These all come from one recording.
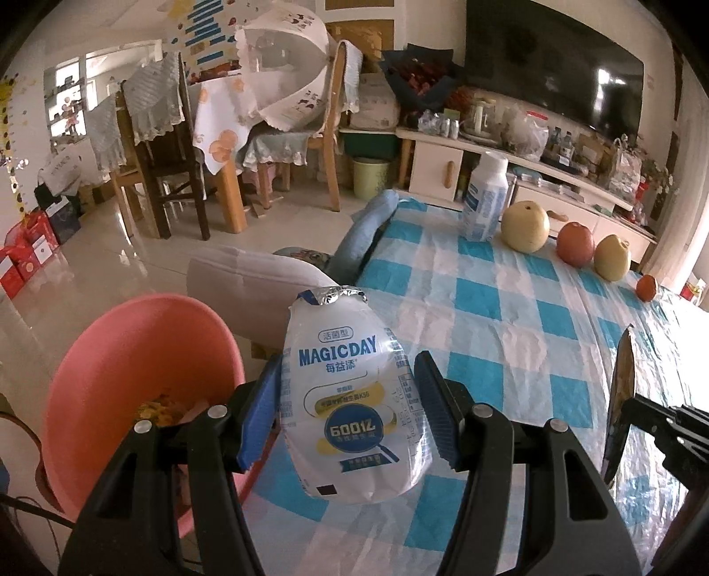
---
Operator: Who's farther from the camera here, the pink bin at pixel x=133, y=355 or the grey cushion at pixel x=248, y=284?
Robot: The grey cushion
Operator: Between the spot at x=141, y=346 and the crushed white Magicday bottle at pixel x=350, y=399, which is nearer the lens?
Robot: The crushed white Magicday bottle at pixel x=350, y=399
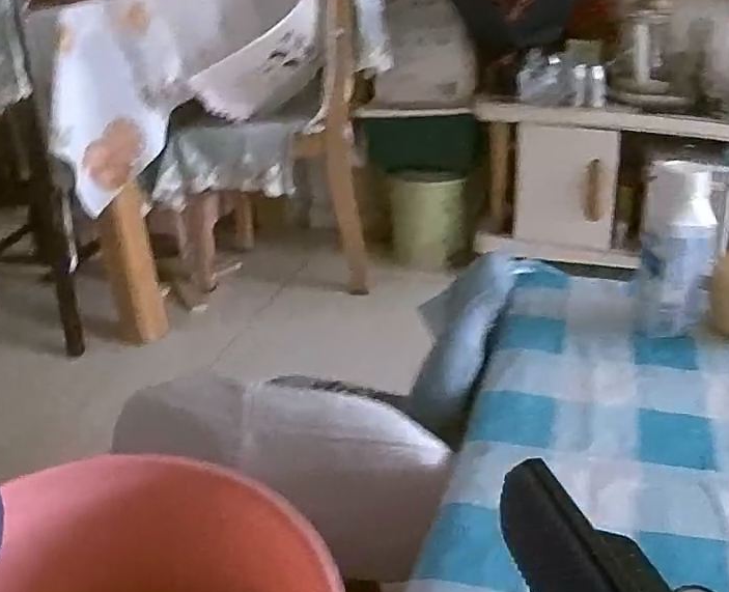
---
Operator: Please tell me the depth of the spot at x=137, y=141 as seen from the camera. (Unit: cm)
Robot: ~121.0 centimeters
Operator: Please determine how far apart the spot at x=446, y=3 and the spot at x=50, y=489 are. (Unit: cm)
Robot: ~151.5 centimeters
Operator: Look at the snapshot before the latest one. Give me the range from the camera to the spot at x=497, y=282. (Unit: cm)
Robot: ~30.9 centimeters
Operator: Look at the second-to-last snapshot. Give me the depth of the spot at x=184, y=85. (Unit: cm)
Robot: ~66.8 centimeters
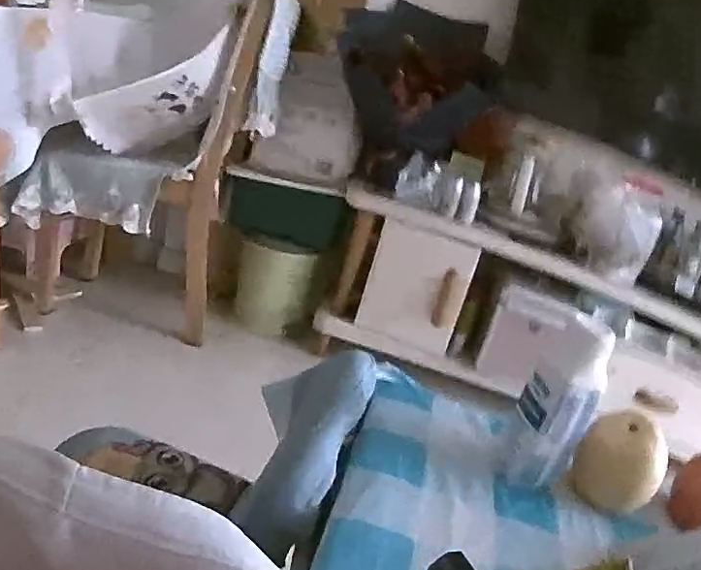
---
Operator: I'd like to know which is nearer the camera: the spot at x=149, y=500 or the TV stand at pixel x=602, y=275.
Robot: The spot at x=149, y=500
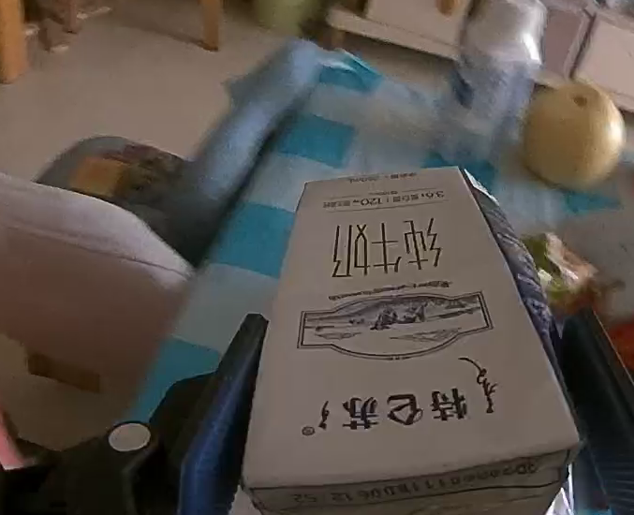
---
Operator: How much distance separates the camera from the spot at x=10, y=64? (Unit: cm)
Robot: ~116.1 centimeters
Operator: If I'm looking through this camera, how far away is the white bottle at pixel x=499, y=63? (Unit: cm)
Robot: ~35.8 centimeters
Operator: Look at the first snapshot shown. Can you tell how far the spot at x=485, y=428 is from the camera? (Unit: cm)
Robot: ~6.3 centimeters
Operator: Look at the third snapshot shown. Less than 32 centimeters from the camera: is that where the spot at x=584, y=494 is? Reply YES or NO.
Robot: NO
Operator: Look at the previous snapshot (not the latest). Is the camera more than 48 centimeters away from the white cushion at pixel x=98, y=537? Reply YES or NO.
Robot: NO
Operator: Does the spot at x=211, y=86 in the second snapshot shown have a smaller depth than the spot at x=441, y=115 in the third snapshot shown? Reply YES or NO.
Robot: YES
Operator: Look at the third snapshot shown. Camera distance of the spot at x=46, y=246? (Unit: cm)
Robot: ~144.8 centimeters
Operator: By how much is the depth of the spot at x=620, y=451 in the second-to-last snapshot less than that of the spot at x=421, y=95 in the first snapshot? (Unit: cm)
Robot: 61.7 centimeters
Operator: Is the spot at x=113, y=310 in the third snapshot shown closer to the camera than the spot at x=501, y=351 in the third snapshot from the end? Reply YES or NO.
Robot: NO
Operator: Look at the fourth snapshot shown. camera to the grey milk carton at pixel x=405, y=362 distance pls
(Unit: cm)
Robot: ~9.8 centimeters
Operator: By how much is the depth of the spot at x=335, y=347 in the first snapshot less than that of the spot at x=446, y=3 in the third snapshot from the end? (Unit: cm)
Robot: 138.3 centimeters
